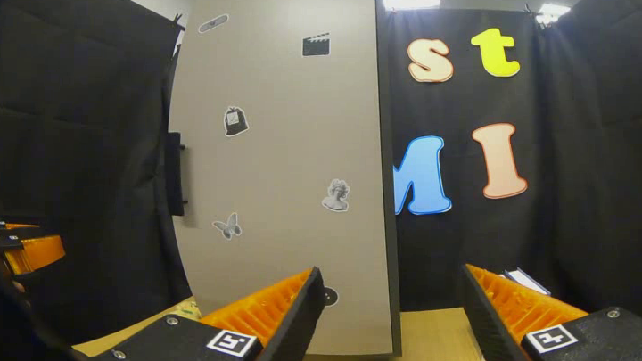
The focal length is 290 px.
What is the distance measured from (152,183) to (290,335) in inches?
44.49

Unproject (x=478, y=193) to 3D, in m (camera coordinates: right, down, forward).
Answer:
(0.511, 0.063, 0.832)

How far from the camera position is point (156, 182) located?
101.3cm

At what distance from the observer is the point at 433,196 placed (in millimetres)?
856

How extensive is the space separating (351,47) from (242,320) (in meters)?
0.41

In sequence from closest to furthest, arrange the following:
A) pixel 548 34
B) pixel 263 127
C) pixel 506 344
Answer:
1. pixel 506 344
2. pixel 263 127
3. pixel 548 34

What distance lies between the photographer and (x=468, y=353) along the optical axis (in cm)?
52.8

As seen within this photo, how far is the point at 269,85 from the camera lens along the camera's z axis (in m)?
0.40

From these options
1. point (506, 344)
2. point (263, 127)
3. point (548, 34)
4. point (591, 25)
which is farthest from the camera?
point (548, 34)

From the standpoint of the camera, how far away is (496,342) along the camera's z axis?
3.07 inches

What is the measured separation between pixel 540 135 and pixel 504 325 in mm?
1022

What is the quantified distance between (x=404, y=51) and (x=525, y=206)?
2.658ft

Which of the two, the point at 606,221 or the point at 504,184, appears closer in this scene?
the point at 606,221

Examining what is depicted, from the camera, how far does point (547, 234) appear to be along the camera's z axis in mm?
741

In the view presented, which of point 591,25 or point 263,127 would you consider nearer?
point 263,127

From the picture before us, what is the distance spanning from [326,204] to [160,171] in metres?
0.92

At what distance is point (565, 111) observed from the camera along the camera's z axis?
2.291ft

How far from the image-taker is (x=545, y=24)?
0.77 metres

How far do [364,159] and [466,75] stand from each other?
0.80 meters

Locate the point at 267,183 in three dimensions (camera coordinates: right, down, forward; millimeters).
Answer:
(-77, 6, 408)

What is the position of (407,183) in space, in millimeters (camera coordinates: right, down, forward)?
(275, 13, 885)

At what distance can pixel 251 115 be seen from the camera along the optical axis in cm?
40.5

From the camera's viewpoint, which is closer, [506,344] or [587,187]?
[506,344]
